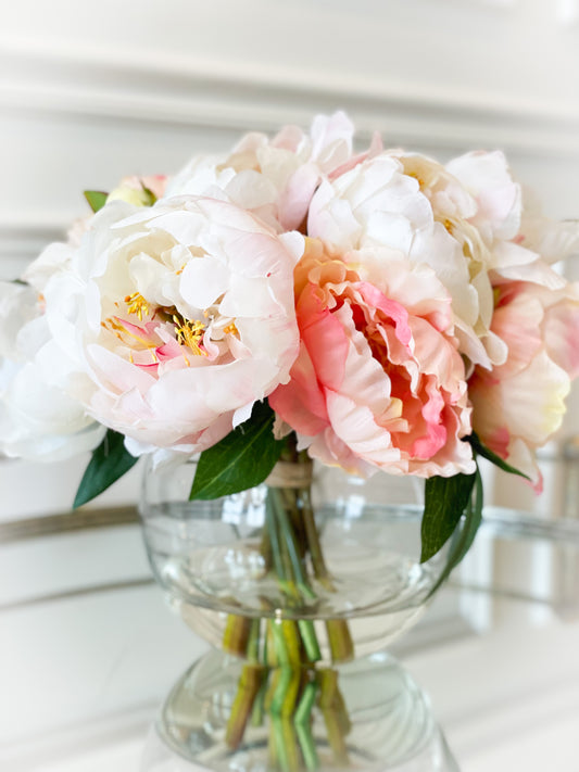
Can you estimate how far the green leaf at (464, 532) is from the pink peony flower at (177, 318) (centimetres)?
Answer: It's about 19.6 cm.
is the pink peony flower at (177, 318) thinner than 5.7 cm across
(yes/no)
Answer: No.
Tell me the actual length of the round glass vase at (290, 558). I need it in centimetres.
Answer: close to 15.6 cm
Need depth of the green leaf at (464, 532) from the camera. I need it in centimetres.
Answer: It's about 62.4 cm away.
hey which is further back, the pink peony flower at (177, 318) or the round glass vase at (290, 558)
Answer: The round glass vase is deeper.
